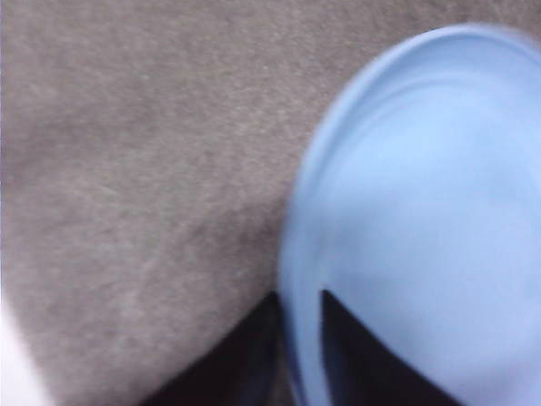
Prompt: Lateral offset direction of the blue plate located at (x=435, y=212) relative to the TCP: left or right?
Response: right

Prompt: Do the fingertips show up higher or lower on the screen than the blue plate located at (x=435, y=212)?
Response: lower

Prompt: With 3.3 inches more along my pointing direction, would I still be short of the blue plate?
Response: no

